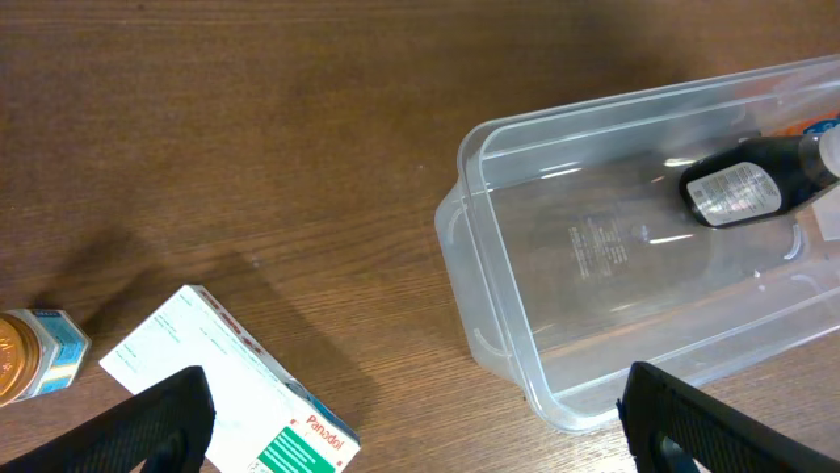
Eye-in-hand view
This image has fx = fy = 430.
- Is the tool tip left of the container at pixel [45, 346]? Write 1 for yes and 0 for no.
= 0
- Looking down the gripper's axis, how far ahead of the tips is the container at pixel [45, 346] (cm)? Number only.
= 7.2
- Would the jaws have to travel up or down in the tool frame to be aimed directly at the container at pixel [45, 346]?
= down
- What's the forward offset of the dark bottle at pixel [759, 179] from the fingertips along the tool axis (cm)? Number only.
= 17.0
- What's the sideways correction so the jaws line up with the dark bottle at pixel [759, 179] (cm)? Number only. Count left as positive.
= -20.0
